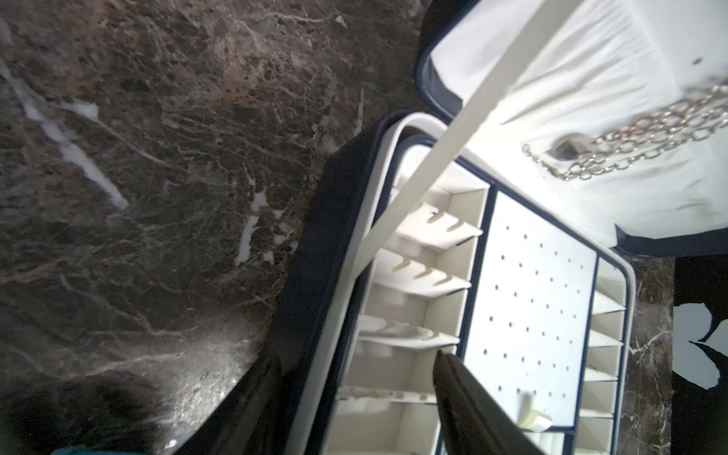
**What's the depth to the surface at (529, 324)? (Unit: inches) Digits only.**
5

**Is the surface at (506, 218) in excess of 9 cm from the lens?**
Yes.

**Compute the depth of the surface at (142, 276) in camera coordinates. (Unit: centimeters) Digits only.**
12

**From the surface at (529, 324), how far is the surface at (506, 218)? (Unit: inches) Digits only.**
2

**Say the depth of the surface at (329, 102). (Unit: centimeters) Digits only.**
16

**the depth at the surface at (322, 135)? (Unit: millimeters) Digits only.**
156

